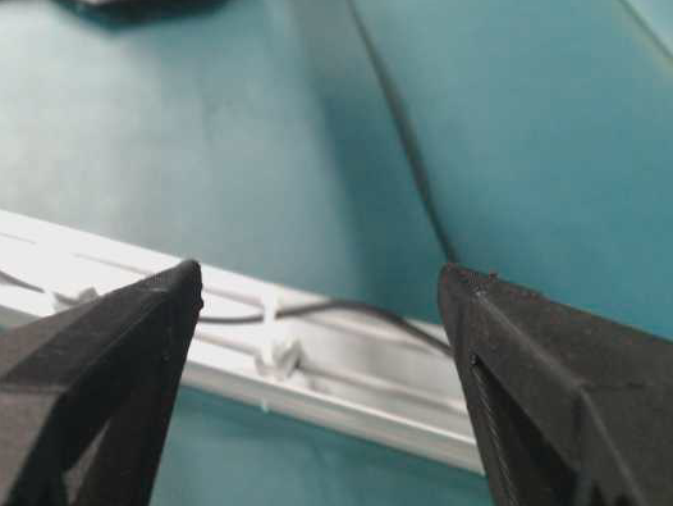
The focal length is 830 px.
Tell which is farther away: the spot at column 482, row 190 or the spot at column 671, row 44. Answer: spot at column 671, row 44
Give me the depth of the spot at column 250, row 388. Report lengths in mm. Number only. Answer: 437
Of the spot at column 237, row 208 and the spot at column 365, row 370, which has the smaller depth? Answer: spot at column 365, row 370
Distance, the spot at column 671, row 44 to the spot at column 250, row 388 in mm? Number only. Answer: 428
the depth at the spot at column 35, row 291 in mm? Number only. Answer: 474
how far between the spot at column 482, row 190 and the spot at column 237, row 208
Report lengths in mm. Number only. Answer: 157
